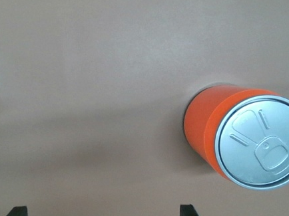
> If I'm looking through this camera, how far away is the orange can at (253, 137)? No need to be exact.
0.44 meters
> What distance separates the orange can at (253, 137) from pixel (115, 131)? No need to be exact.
0.32 meters
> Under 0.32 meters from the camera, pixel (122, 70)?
nope
